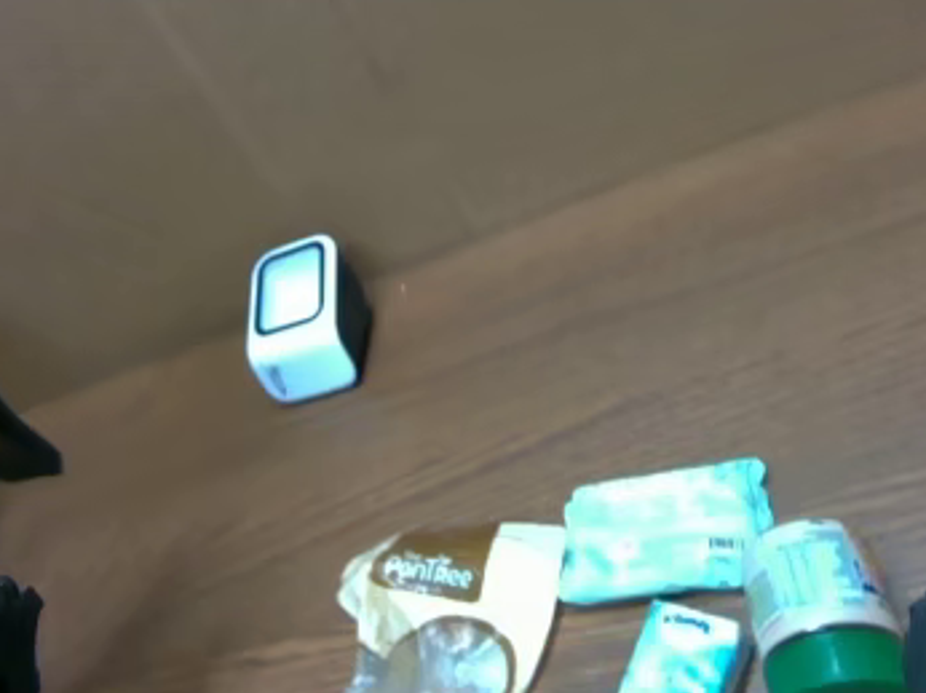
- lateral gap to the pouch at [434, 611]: 1.4 in left
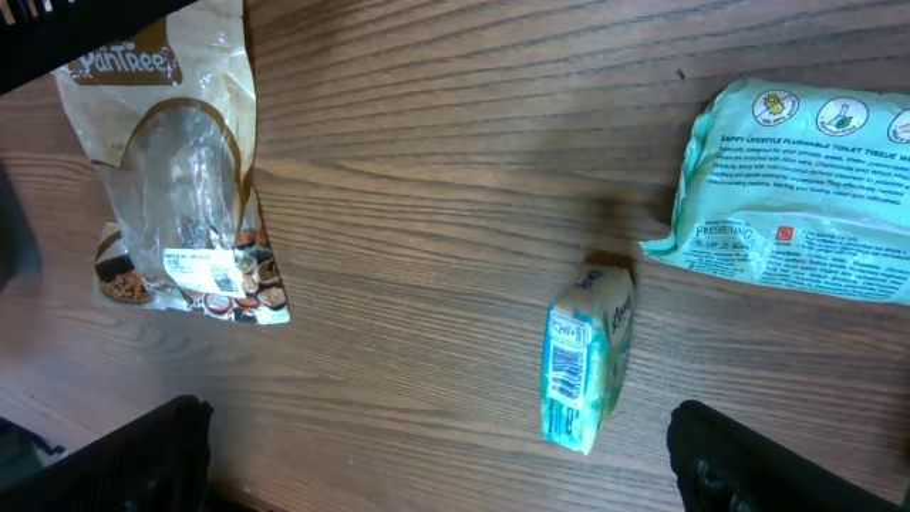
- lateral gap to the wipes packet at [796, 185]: 4.8 in right
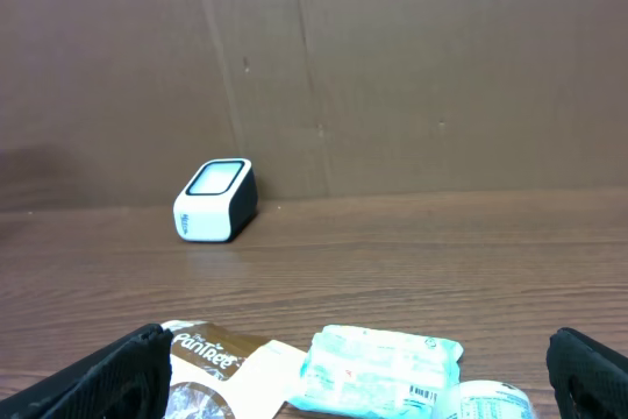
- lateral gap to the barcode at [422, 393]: 1.5 in right
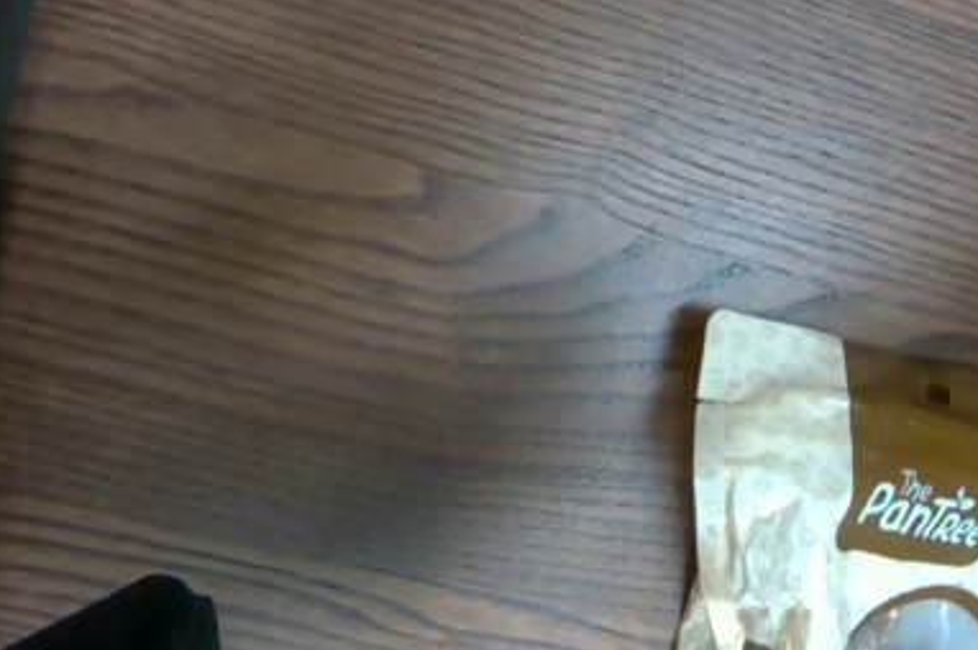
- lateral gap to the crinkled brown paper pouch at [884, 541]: 3.2 in right
